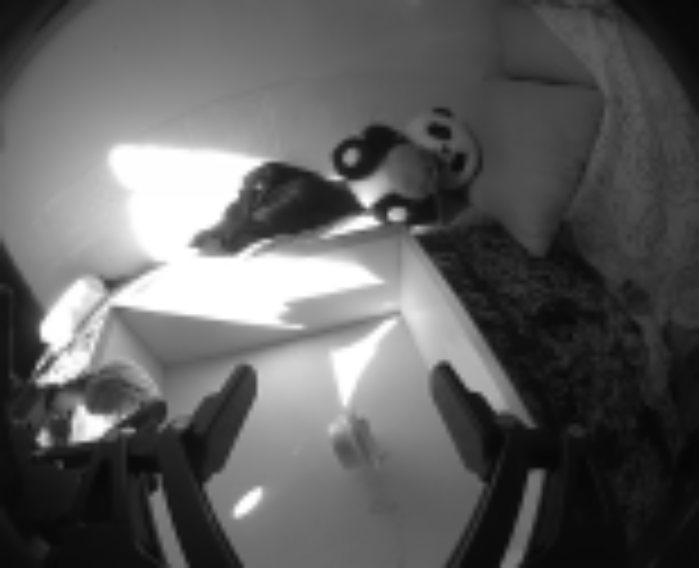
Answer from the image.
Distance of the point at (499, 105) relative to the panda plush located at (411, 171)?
Approx. 33.5 centimetres.
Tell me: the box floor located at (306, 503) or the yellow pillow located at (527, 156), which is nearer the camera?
The box floor.
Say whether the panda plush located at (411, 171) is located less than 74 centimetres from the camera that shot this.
Yes.
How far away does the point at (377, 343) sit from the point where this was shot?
Approx. 31.2 centimetres.
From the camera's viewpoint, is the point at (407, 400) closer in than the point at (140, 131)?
Yes.
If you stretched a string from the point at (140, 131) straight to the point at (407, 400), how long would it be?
Approx. 73.0 centimetres.
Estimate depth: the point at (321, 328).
Approx. 33.3 centimetres.
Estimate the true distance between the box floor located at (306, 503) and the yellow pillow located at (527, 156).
Approx. 63.9 centimetres.
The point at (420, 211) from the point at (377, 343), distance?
Approx. 29.3 centimetres.
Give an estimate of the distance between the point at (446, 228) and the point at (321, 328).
Approx. 33.1 centimetres.
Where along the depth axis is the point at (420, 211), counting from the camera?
Approx. 47.9 centimetres.
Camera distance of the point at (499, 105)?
Approx. 42.0 centimetres.
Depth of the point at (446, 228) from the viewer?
Approx. 49.3 centimetres.
